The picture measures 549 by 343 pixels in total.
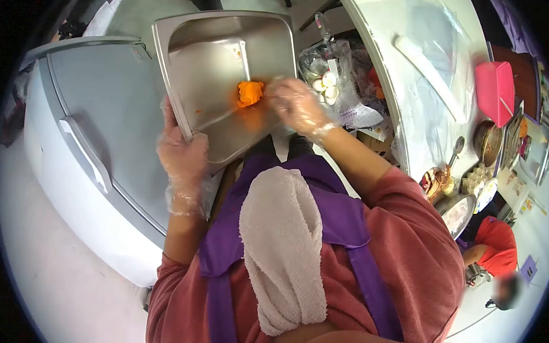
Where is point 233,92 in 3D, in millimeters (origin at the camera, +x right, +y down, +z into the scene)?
(-110, -209, 454)

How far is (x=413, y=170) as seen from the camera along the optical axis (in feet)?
1.42

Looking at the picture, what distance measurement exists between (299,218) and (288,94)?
0.23m

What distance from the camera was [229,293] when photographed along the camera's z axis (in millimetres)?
150

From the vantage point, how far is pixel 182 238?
249mm

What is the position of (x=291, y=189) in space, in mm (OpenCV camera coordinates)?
(18, 18, 187)

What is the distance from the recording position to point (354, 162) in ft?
1.04

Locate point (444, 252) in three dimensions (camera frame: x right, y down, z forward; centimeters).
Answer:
(18.9, 8.8, 12.6)

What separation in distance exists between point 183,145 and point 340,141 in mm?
257

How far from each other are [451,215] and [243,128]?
84.4 centimetres

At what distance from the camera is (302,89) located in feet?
1.02

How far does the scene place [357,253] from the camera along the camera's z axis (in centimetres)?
16.4

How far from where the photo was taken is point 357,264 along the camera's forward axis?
154 mm

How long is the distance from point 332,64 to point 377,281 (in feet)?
1.93

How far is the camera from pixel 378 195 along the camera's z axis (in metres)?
0.29

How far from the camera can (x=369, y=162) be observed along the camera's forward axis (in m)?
0.31

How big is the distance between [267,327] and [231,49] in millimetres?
534
